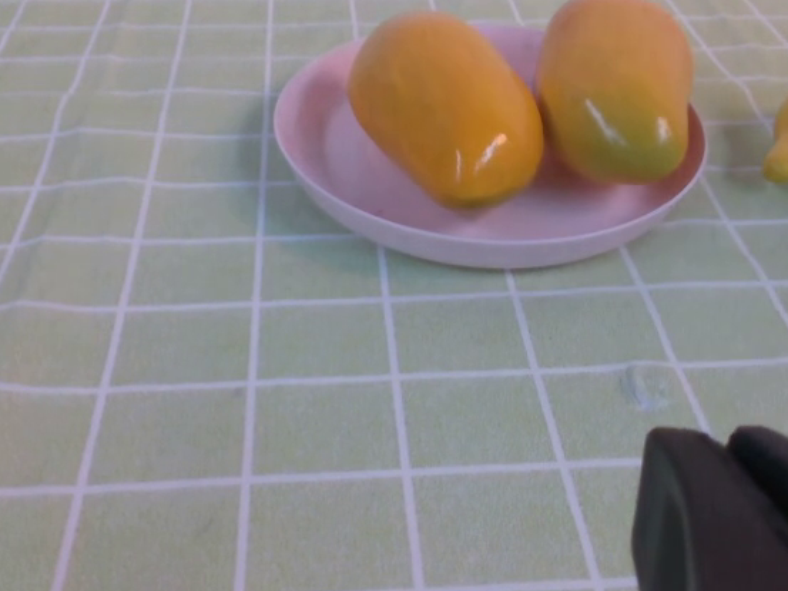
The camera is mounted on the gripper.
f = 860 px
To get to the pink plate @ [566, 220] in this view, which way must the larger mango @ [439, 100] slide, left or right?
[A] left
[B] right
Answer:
B
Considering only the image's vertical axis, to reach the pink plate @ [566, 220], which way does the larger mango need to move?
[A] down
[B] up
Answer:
A
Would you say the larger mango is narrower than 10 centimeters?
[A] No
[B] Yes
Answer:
B
